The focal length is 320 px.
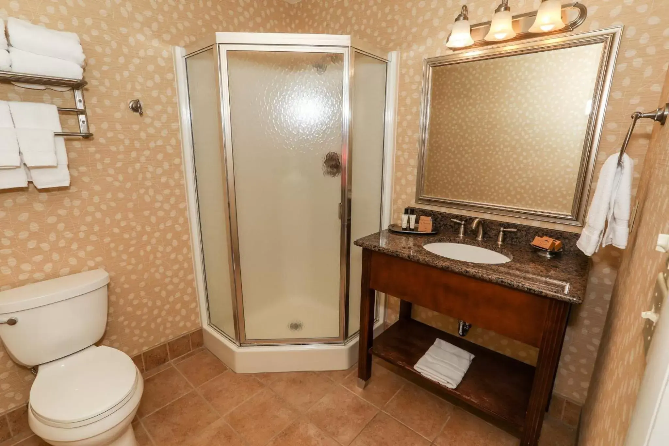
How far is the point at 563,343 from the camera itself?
1553mm

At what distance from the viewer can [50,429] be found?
1.19 meters

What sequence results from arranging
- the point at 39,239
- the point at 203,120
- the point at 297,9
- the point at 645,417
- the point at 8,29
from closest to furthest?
1. the point at 645,417
2. the point at 8,29
3. the point at 39,239
4. the point at 203,120
5. the point at 297,9

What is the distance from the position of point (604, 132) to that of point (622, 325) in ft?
2.72

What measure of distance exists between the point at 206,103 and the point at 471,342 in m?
2.03

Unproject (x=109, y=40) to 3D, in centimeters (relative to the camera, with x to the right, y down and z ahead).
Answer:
(-112, -91, 160)

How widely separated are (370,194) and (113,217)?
4.79 feet

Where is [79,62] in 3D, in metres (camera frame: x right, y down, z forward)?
(-1.15, -0.72, 1.45)

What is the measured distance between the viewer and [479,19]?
5.20 ft

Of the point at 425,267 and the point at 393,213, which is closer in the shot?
the point at 425,267

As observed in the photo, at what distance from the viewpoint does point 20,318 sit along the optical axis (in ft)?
4.48

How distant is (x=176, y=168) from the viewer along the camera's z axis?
1.94 meters

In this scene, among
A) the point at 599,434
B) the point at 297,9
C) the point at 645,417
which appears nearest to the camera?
the point at 645,417

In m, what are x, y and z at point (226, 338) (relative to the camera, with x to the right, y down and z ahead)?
(-0.69, 0.74, 2.07)

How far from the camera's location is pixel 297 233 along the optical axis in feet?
7.45

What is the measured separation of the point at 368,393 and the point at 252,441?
2.16ft

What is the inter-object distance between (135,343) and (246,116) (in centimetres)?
151

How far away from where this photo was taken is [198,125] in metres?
1.91

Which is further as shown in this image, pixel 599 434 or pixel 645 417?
pixel 599 434

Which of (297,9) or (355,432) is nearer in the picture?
(355,432)

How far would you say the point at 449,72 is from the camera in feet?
5.63

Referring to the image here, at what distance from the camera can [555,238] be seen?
1.51 meters

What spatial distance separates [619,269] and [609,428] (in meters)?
0.80
